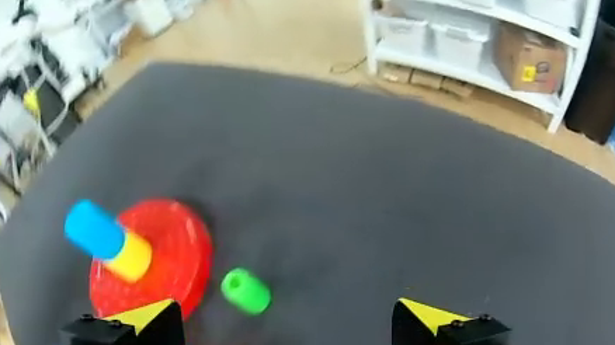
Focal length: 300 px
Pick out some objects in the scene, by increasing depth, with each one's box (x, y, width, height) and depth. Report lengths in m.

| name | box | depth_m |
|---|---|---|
| blue cylinder | [65, 199, 61, 62] | 0.218 |
| green cylinder | [220, 268, 51, 48] | 0.228 |
| yellow cylinder | [102, 230, 50, 53] | 0.270 |
| red round base | [88, 199, 124, 121] | 0.286 |
| white plastic bin | [432, 20, 58, 50] | 1.156 |
| white plastic bin | [375, 15, 53, 40] | 1.315 |
| brown cardboard box | [441, 77, 34, 23] | 1.319 |
| brown cardboard box | [410, 69, 32, 21] | 1.431 |
| brown cardboard box | [378, 63, 35, 20] | 1.549 |

